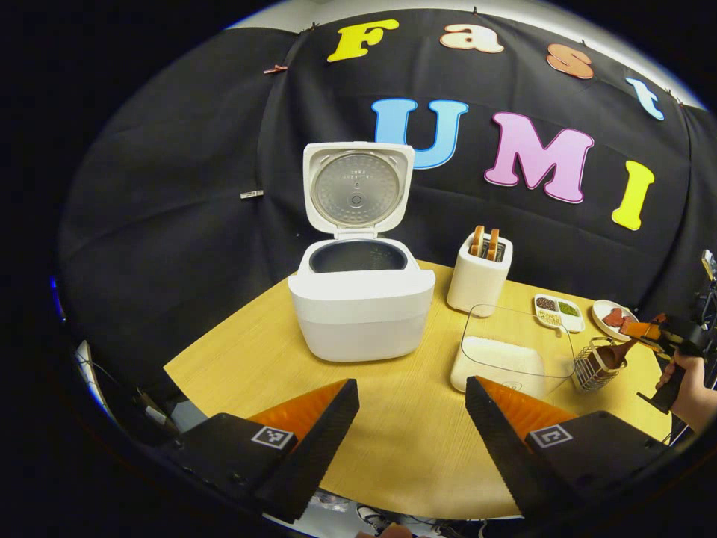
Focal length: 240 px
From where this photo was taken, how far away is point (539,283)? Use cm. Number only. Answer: 66.0
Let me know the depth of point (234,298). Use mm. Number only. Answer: 958
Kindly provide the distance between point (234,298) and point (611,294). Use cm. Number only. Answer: 155.8
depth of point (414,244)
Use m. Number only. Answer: 0.832
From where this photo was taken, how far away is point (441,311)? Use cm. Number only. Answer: 55.3
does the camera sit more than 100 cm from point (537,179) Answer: no
